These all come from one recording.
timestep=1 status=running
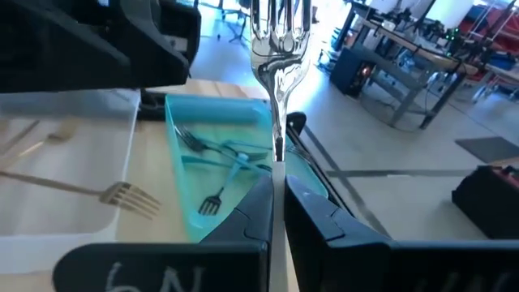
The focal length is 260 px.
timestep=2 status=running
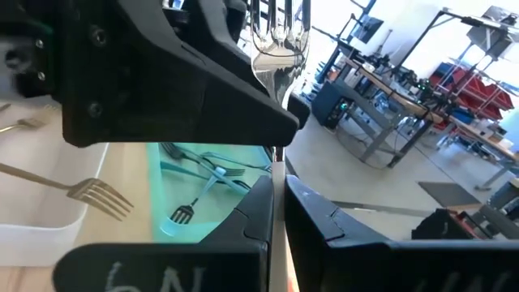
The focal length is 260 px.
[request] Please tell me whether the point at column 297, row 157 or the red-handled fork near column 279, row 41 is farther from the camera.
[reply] That's the point at column 297, row 157.
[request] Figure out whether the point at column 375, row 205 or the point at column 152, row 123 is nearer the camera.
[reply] It looks like the point at column 152, row 123 is nearer.
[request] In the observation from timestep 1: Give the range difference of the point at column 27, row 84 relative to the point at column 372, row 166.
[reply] Close to -2.155 m.
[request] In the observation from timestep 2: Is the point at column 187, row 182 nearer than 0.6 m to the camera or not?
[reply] yes
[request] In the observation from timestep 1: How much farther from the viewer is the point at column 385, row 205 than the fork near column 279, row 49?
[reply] 1.775 m farther.
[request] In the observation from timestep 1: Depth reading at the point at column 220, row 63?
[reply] 3.057 m.
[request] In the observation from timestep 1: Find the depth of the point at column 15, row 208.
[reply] Maybe 0.285 m.
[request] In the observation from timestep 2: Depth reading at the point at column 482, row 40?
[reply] About 3.378 m.
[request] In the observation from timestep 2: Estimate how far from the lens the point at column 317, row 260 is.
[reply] Its depth is about 0.067 m.
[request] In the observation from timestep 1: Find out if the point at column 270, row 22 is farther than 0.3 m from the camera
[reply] no
